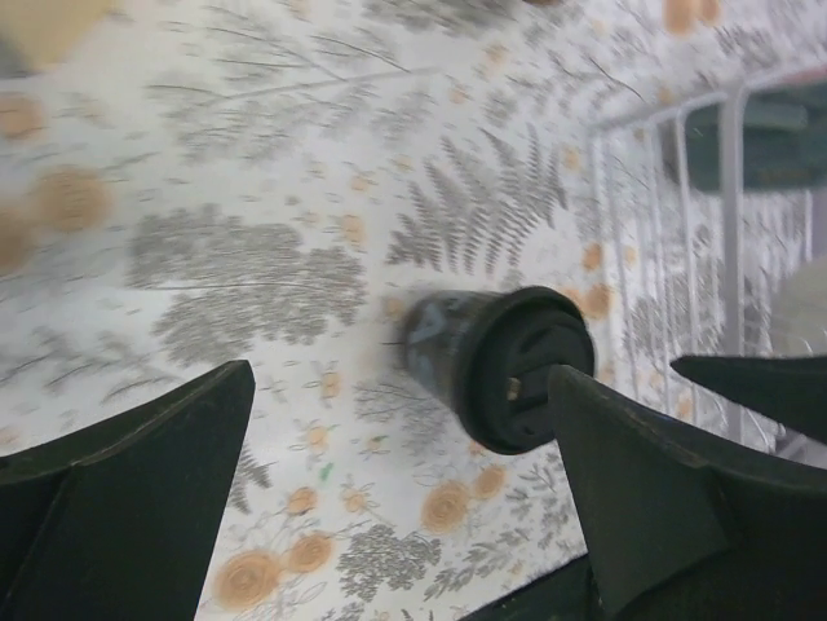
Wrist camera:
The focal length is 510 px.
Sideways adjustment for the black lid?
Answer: 66 mm right
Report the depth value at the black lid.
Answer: 246 mm
